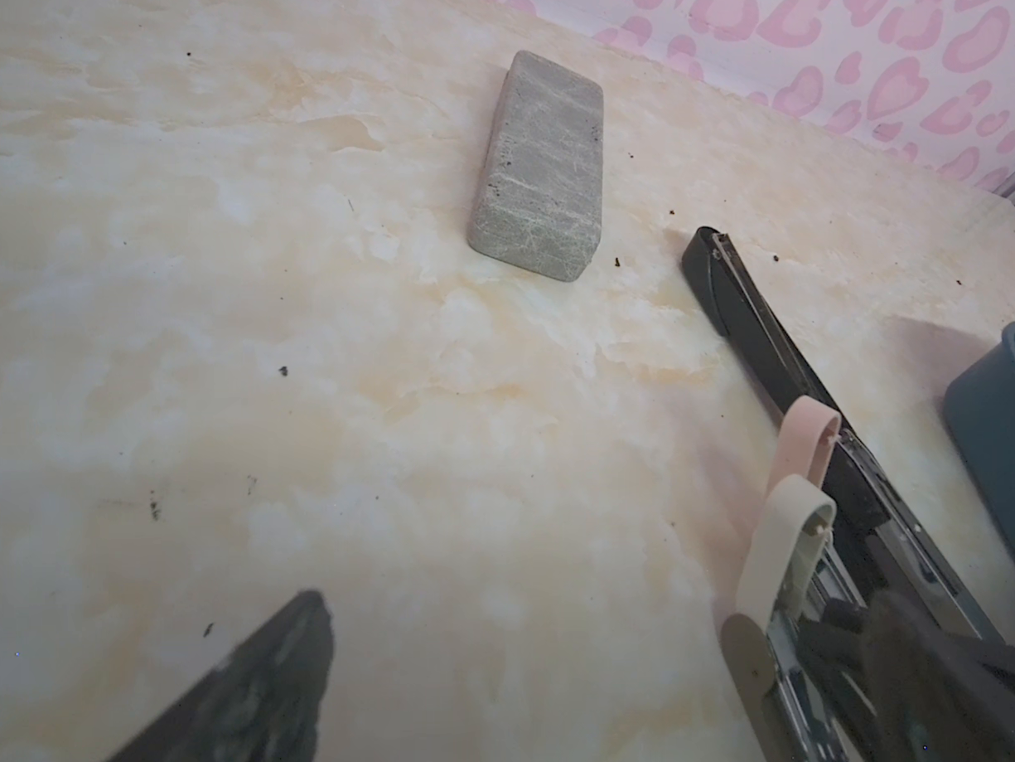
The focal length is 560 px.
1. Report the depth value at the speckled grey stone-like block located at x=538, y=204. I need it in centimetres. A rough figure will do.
Around 29 cm.
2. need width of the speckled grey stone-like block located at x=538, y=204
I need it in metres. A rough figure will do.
Around 0.07 m.
